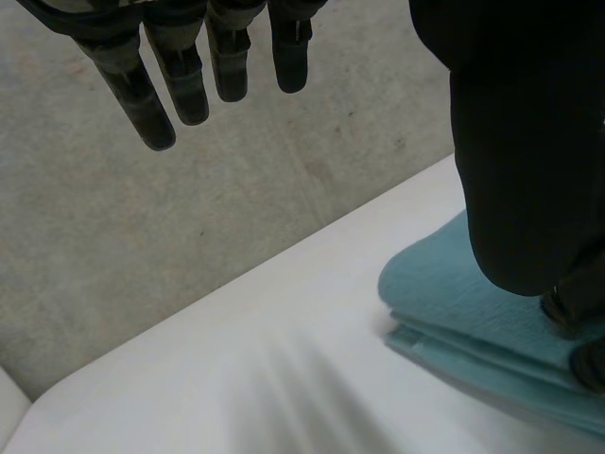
Question: What depth would a depth sensor at the camera report for the spot at (260, 163)?
A) 65.5 centimeters
B) 31.6 centimeters
Answer: A

Question: how far is it the spot at (216, 185) to the spot at (251, 392)
A) 38.1 centimeters
B) 14.0 centimeters
C) 62.9 centimeters
D) 23.1 centimeters
Answer: A

Question: The spot at (369, 336) or the spot at (145, 232), farther from camera?
A) the spot at (369, 336)
B) the spot at (145, 232)
Answer: B

Question: Tell me the distance between the camera and the spot at (216, 185).
A) 63.6 centimeters
B) 98.4 centimeters
C) 152.3 centimeters
Answer: A

Question: Say whether the spot at (251, 392) is located less than 70 centimeters from the camera that shot this.
A) Yes
B) No
Answer: A

Question: Need depth of the spot at (77, 192) from the camera.
A) 80.7 centimeters
B) 162.2 centimeters
C) 114.4 centimeters
D) 57.0 centimeters
Answer: D

